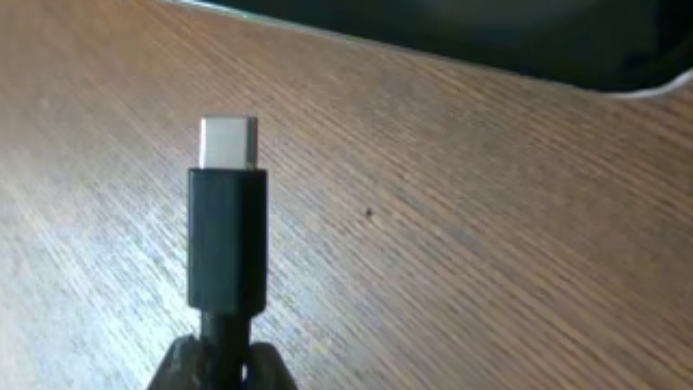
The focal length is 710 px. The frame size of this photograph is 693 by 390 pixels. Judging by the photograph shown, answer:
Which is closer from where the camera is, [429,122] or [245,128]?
[245,128]

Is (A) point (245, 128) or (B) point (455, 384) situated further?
(B) point (455, 384)

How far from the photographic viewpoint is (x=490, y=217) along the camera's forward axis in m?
0.174

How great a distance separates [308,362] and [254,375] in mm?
122

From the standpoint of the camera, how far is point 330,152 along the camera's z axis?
205 mm

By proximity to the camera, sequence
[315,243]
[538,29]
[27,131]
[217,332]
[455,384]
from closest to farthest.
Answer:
1. [538,29]
2. [217,332]
3. [455,384]
4. [315,243]
5. [27,131]

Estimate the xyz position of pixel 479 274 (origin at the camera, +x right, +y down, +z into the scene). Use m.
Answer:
(0.030, 0.018, 0.175)

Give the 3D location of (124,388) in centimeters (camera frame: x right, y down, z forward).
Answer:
(-7.9, 6.8, 24.7)

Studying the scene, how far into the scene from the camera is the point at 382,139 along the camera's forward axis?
0.195 meters

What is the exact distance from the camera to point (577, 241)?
16.2cm

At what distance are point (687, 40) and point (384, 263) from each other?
13.4 centimetres

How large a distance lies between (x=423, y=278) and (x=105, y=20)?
0.187 m

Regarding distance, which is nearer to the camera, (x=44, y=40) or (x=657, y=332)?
(x=657, y=332)

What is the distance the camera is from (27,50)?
327 millimetres

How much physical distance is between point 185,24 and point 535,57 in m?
0.208

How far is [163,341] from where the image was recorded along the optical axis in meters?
0.238

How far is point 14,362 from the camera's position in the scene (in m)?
0.294

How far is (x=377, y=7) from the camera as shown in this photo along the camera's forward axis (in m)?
0.071

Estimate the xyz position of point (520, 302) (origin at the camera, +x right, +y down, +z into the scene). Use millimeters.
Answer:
(38, 23, 169)

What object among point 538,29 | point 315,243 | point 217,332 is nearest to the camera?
point 538,29

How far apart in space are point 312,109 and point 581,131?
78 mm

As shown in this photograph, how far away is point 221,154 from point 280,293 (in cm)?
12.1

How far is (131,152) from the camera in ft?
0.862
